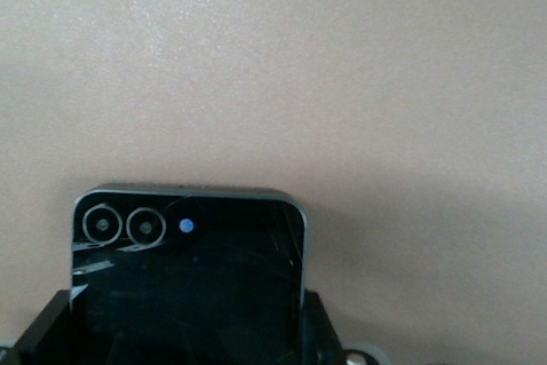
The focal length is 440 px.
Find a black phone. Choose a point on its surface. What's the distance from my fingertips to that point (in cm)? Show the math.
Where the fingertips would meet: at (191, 309), depth ≈ 16.4 cm
Black phone: at (188, 292), depth ≈ 13.8 cm
Forward = object depth - fingertip depth = 13.8 - 16.4 = -2.6 cm
Right of the fingertips ≈ 0.1 cm
Down from the fingertips ≈ -1.5 cm
Straight-line distance = √(forward² + right² + down²) = √((-2.6)² + 0.1² + (-1.5)²) = 3.0 cm
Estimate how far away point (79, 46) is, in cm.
15.1
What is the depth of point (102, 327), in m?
0.140
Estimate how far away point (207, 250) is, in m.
0.138
